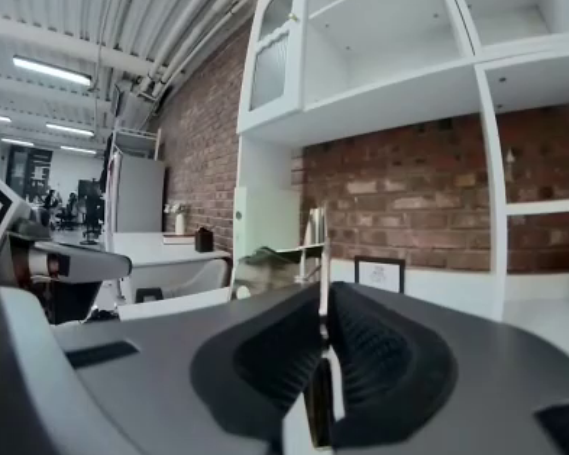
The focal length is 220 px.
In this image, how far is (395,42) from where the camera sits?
0.479 meters

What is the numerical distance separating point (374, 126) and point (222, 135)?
1.232 metres

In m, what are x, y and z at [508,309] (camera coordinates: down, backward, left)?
(0.229, -0.341, -0.489)

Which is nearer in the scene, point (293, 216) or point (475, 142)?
point (475, 142)

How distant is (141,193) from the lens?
226.2cm

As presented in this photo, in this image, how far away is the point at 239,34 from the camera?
1.397 metres

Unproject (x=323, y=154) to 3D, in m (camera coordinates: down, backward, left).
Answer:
(-0.294, -0.833, -0.154)

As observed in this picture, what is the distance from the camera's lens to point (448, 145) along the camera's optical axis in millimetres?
487

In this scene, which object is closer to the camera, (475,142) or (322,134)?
(475,142)

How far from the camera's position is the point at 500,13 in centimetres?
22.3

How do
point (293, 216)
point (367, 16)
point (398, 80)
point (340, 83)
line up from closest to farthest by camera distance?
point (398, 80) < point (367, 16) < point (340, 83) < point (293, 216)

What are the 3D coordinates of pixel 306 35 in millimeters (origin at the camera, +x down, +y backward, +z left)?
(-547, -471, -37)

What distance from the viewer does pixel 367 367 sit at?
90 millimetres

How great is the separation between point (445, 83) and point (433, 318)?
446 mm

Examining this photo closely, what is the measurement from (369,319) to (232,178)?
4.536 ft

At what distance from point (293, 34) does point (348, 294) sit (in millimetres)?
713

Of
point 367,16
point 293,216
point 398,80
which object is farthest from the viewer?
point 293,216

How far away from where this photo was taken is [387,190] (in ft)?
2.142

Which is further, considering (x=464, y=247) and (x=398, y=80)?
(x=464, y=247)

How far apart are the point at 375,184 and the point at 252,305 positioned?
0.691 metres

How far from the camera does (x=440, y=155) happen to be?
1.670 feet

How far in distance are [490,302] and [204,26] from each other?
2479mm

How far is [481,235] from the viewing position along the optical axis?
17.98 inches
